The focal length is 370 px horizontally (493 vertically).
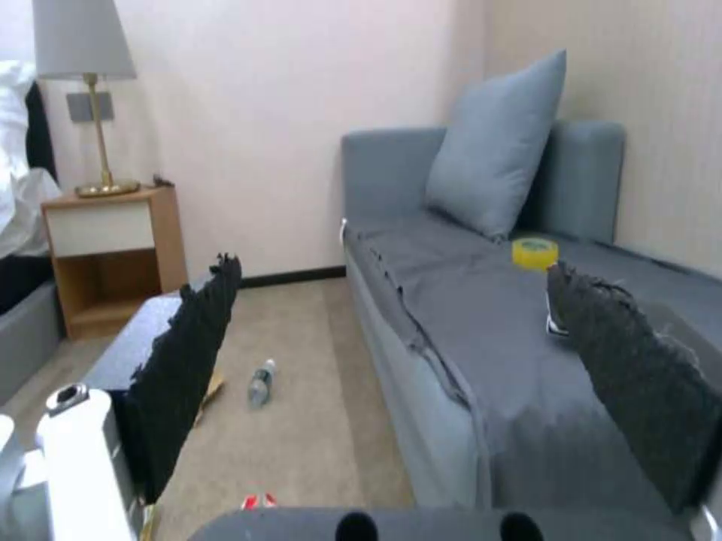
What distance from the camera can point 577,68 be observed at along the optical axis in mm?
1298

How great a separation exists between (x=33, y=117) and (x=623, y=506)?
223.1 cm

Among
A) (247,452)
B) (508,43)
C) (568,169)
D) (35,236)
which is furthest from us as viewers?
(508,43)

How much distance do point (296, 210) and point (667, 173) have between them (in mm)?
1498

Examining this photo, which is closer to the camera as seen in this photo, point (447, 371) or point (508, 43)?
point (447, 371)

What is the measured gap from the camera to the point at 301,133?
72.64 inches

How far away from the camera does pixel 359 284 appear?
50.02 inches

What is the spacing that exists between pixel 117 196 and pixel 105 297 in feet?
1.450

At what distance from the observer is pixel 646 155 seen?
106.2 centimetres

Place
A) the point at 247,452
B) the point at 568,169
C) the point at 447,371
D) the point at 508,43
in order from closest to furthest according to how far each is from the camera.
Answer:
the point at 447,371 → the point at 247,452 → the point at 568,169 → the point at 508,43

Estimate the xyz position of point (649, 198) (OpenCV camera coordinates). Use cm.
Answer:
(83.9, -16.0, 105.7)

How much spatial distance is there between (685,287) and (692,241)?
198 mm

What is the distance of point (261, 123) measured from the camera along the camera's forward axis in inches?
71.02

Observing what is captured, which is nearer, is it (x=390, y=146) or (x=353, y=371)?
(x=353, y=371)

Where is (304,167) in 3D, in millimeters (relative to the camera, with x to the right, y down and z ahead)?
(-291, -404, 1882)

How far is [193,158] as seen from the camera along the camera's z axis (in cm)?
178.2

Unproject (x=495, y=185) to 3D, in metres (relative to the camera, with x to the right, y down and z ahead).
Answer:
(0.453, -0.220, 1.235)

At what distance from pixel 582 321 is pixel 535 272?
0.934 m

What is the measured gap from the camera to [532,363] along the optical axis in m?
0.602

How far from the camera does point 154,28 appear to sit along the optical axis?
1644 millimetres

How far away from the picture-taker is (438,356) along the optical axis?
0.630 metres

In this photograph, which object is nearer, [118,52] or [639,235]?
[639,235]

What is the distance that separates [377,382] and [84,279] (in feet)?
4.482
